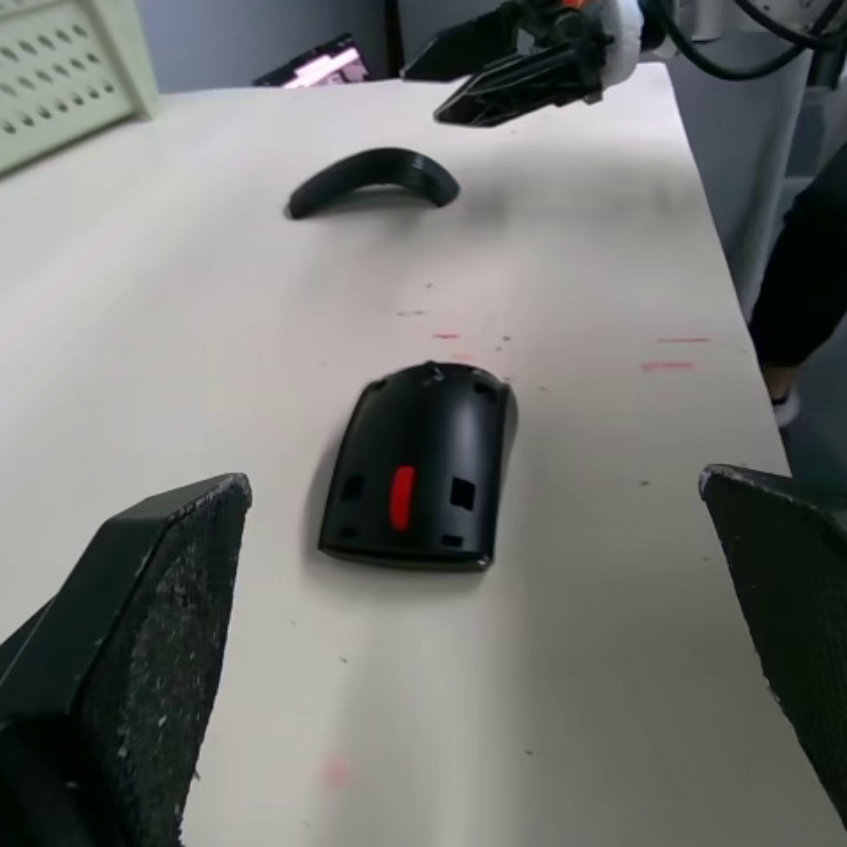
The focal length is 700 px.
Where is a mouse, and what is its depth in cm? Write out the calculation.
Position in the image: (429, 433)
Endpoints: (340, 451), (502, 478)
Span in pixels = √((502 − 340)² + (478 − 451)²) = 164 px
True span ≈ 5.6 cm
Depth = focal length × true span ÷ span in pixels = 700 × 5.6 ÷ 164 = 23.9 cm
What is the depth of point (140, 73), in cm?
67.2
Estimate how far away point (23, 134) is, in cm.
59.7
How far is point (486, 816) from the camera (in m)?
0.166
